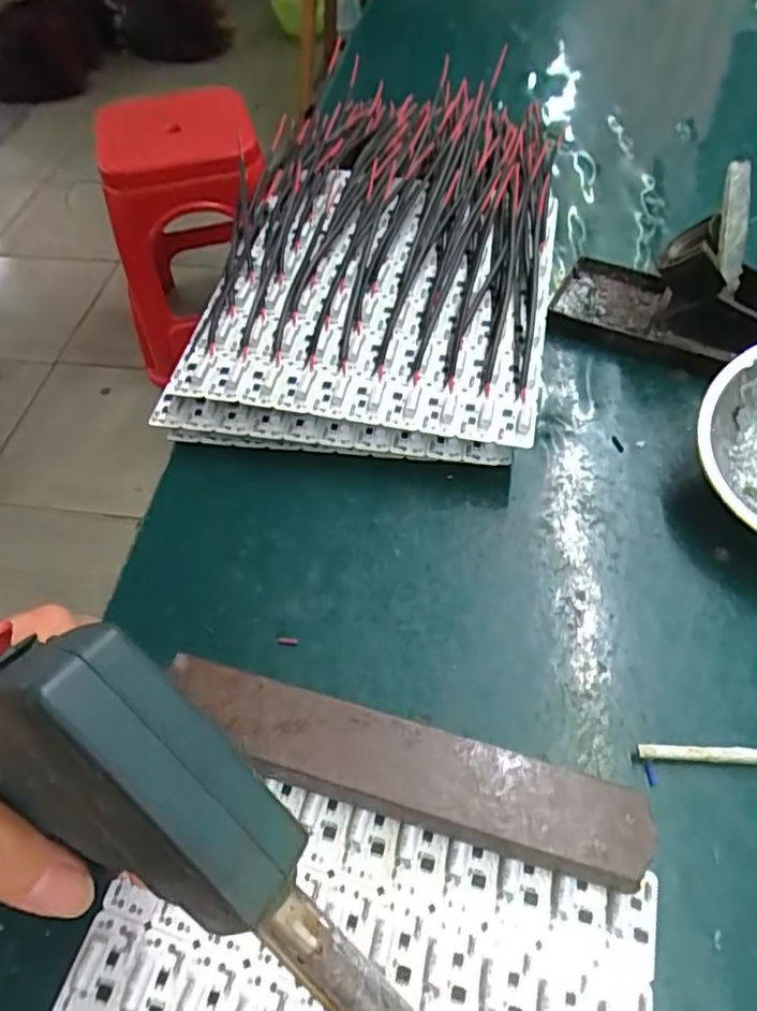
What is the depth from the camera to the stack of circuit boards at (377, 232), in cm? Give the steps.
Opposite edges: (356, 59), (356, 456)
Actual size parallel to the image plane ≈ 28.3 cm
Size in the image = 456 - 59 = 397 px
Focal length ≈ 640 px
Depth = focal length · actual size / size in the image = 640 · 28.3 / 397 = 45.6 cm
